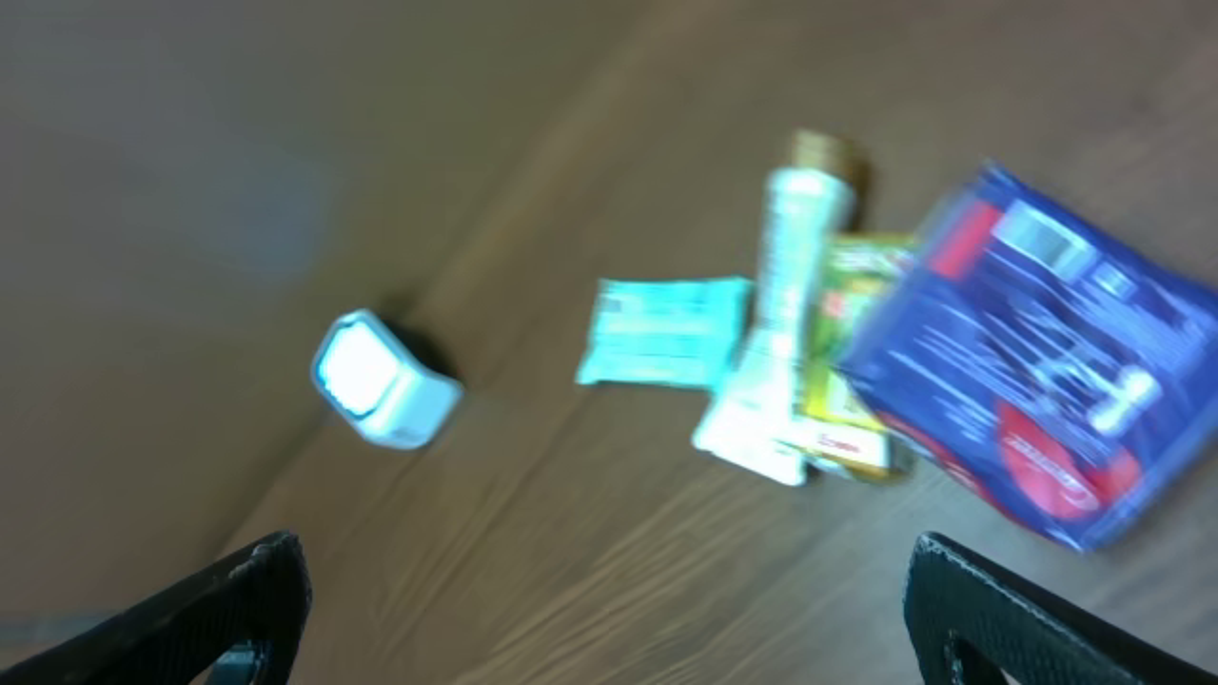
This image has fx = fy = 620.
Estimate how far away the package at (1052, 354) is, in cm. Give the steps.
Physical size ≈ 12.0 cm
Opposite edges: (968, 485), (1123, 246)
Size in pixels = √((1123 - 968)² + (485 - 246)²) = 285 px
Depth = focal length × physical size / size in pixels = 620 × 12.0 / 285 = 26.1 cm
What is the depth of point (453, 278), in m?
0.666
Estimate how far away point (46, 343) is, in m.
0.563
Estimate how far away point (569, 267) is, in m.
0.559
